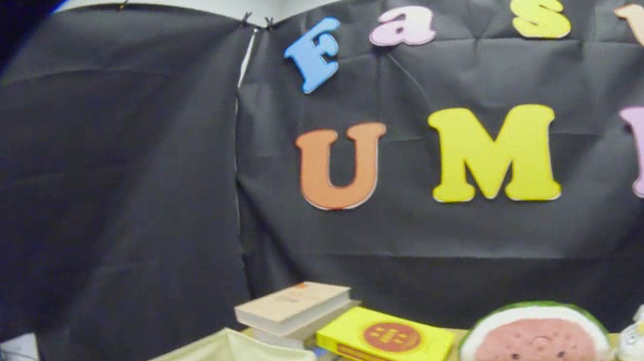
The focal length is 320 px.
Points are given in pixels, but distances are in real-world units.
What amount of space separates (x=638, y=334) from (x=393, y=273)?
69.9 cm

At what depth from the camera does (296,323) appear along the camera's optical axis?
0.616 metres

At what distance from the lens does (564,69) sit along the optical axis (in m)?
0.658

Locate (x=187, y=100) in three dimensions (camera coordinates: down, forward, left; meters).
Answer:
(-0.383, 1.127, 0.557)

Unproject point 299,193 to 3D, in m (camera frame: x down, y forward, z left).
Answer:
(0.051, 1.125, 0.080)

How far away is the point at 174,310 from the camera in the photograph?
3.248 feet

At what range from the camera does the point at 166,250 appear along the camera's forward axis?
1.029 m

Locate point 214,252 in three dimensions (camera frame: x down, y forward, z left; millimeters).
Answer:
(286, 1154, 434)

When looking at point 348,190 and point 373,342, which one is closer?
point 373,342

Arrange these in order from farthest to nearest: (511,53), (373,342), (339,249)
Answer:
1. (339,249)
2. (511,53)
3. (373,342)

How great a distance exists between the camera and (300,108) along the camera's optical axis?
118.0 centimetres

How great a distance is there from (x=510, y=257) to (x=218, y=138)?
1.144m

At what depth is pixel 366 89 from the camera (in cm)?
102.2

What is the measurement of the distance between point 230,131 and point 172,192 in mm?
365

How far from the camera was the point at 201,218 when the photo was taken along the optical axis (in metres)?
1.142

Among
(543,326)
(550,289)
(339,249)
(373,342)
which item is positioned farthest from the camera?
(339,249)

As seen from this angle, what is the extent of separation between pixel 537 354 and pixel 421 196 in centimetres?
58.2

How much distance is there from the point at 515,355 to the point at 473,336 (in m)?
0.096

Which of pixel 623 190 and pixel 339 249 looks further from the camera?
pixel 339 249

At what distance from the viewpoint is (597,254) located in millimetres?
547

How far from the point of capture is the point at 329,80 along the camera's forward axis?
44.10 inches

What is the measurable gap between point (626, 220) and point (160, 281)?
1479 millimetres

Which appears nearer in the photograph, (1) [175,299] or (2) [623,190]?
(2) [623,190]
